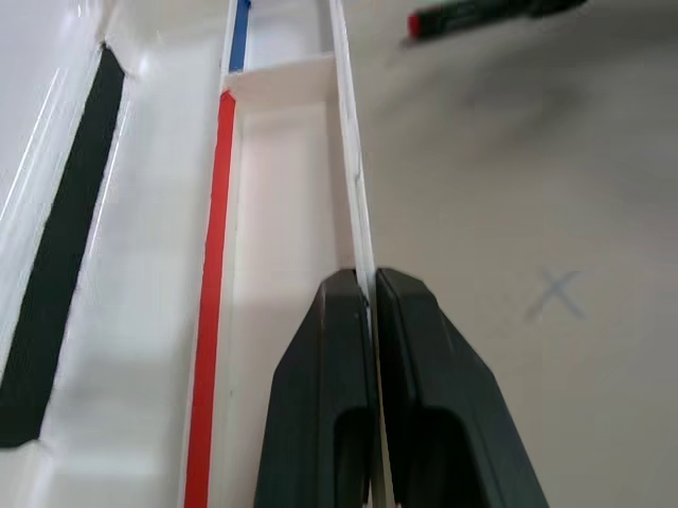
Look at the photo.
Between the spot at (130, 61) and the spot at (252, 389), the nearer to the camera turns out to be the spot at (252, 389).
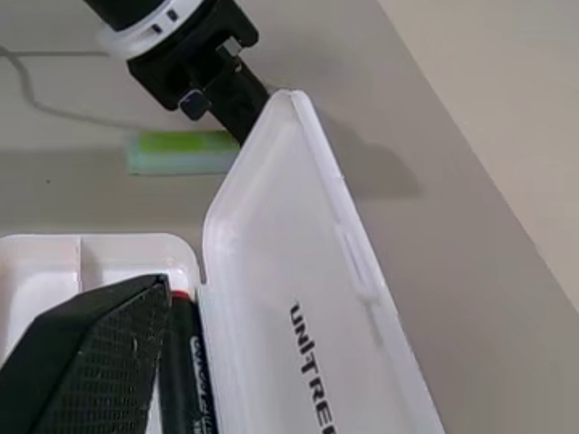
Between the spot at (327, 401) and the spot at (549, 238), the nearer to the camera turns out to be the spot at (327, 401).
